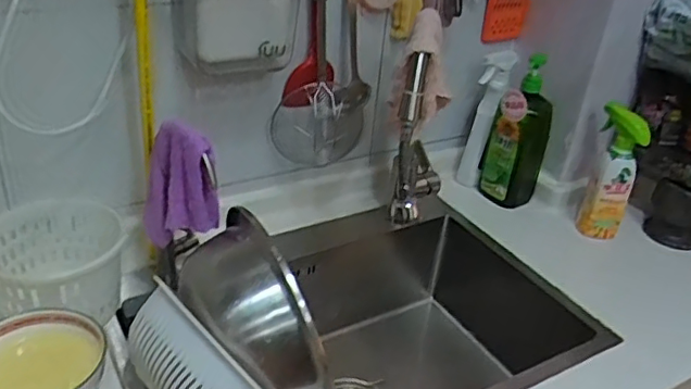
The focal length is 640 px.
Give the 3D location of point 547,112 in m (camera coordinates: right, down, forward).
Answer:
(0.356, -0.145, 1.123)

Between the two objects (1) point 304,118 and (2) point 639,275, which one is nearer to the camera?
(1) point 304,118

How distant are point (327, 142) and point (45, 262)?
0.459 meters

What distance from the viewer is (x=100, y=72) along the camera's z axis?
0.835 meters

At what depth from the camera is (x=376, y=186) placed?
123.9cm

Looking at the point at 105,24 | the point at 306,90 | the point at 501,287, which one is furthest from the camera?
the point at 501,287

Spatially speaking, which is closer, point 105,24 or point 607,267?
point 105,24

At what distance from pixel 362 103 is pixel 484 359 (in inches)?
20.04

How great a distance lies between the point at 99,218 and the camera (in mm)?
922

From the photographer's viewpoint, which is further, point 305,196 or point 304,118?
point 305,196

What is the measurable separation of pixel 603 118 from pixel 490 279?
343 mm

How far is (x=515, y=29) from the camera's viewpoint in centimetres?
113.4

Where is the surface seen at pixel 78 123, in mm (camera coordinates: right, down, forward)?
(-360, -96, 859)

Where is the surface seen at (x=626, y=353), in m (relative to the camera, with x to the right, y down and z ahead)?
(0.495, 0.281, 1.121)

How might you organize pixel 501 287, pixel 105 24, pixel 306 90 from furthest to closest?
pixel 501 287 → pixel 306 90 → pixel 105 24

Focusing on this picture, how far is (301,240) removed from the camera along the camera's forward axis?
46.20 inches

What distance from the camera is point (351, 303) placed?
134.9cm

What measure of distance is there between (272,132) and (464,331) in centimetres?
51.3

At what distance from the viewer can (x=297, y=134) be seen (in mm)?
1037

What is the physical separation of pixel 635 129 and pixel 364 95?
0.464m

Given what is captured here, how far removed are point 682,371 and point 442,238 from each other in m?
0.462

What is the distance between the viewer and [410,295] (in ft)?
4.401

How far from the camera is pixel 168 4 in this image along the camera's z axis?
838mm
